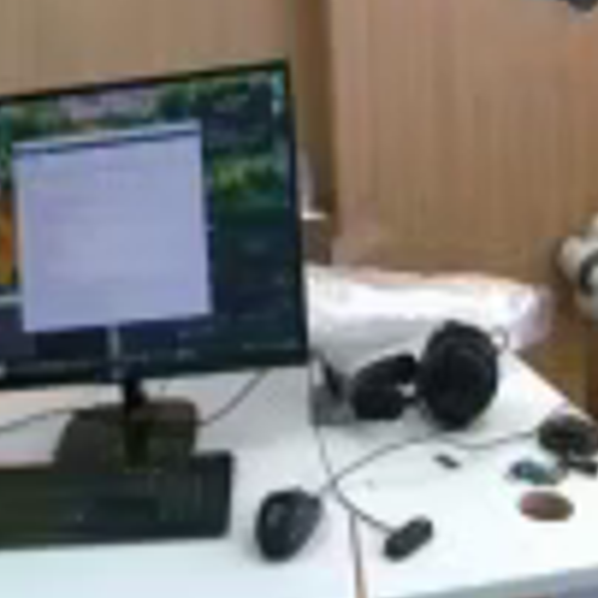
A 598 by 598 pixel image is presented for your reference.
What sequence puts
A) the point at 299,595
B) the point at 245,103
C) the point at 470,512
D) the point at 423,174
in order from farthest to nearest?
the point at 423,174, the point at 245,103, the point at 470,512, the point at 299,595

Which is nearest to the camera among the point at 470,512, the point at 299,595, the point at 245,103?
the point at 299,595

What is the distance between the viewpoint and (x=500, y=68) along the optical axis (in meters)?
2.806

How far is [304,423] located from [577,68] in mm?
2040

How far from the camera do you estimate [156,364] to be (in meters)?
1.156

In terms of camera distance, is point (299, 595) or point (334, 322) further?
point (334, 322)

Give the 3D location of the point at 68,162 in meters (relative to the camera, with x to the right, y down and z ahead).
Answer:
(-0.334, -0.148, 1.138)

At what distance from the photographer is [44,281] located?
1148 millimetres

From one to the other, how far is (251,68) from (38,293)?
0.393m

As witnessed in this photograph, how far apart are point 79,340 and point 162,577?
349 millimetres

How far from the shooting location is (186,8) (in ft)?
9.178

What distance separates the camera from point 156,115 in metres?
1.137

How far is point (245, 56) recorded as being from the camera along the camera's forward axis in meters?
2.858

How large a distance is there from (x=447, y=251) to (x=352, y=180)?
37.6 centimetres

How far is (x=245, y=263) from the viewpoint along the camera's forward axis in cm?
114.8

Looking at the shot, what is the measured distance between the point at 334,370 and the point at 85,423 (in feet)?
1.264

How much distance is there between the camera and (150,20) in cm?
278.3

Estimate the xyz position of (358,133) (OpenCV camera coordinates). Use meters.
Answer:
(0.195, -0.424, 2.757)

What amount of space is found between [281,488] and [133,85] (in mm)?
468

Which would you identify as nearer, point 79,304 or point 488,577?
point 488,577

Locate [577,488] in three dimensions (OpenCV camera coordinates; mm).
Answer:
(327, 167, 1034)

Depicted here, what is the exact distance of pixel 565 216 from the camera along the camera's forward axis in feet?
9.618

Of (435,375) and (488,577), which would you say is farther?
(435,375)
